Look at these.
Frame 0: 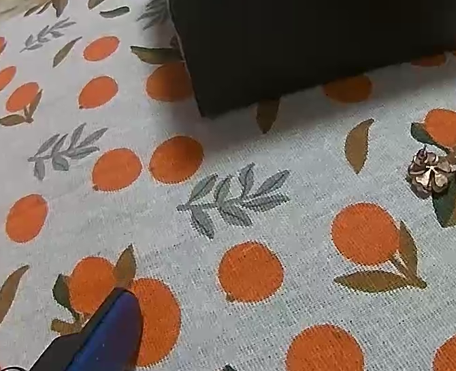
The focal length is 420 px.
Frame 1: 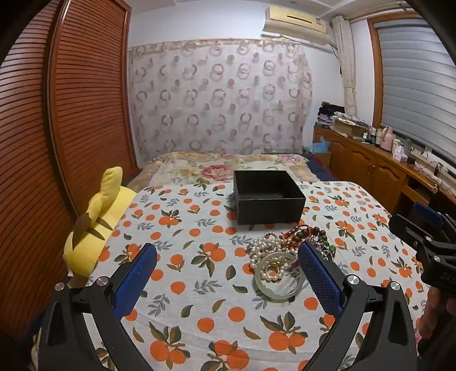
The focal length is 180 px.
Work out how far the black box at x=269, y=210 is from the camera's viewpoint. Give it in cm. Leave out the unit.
31.3
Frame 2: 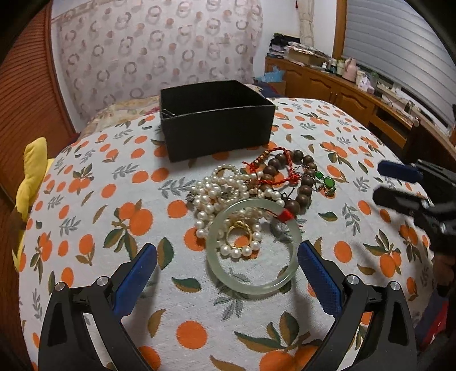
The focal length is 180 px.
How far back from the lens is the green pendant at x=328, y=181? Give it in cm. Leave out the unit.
17.1
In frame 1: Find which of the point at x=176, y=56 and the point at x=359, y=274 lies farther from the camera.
point at x=176, y=56
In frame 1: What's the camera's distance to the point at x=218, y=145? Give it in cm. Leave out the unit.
217.1
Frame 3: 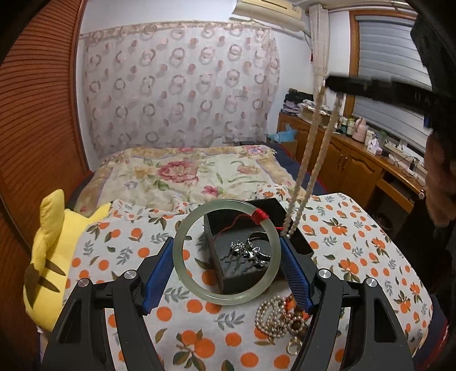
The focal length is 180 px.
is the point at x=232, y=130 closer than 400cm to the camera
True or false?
True.
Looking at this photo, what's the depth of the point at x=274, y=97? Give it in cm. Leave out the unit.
192.4
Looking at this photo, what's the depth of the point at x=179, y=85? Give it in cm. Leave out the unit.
158.6
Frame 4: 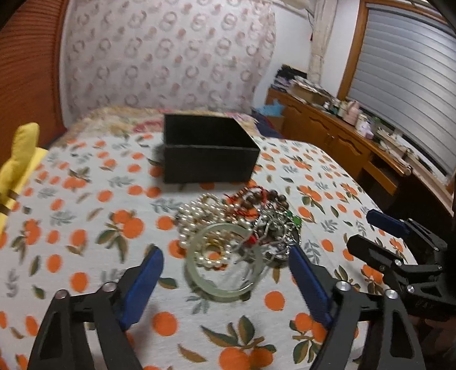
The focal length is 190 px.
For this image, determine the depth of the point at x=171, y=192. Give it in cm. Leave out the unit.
23.5
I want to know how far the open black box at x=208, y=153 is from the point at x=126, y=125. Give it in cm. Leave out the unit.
104.6
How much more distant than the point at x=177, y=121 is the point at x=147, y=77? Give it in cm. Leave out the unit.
131.1
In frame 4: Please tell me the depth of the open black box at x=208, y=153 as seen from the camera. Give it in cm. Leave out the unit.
23.1
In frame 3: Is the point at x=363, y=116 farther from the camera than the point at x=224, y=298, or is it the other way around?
point at x=363, y=116
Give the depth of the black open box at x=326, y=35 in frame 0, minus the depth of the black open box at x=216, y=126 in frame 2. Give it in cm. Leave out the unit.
-3.4
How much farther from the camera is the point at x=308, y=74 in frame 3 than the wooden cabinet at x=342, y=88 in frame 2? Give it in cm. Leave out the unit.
80.0
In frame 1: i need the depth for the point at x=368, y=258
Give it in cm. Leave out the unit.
22.9
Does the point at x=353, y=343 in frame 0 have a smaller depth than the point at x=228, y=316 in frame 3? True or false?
True.
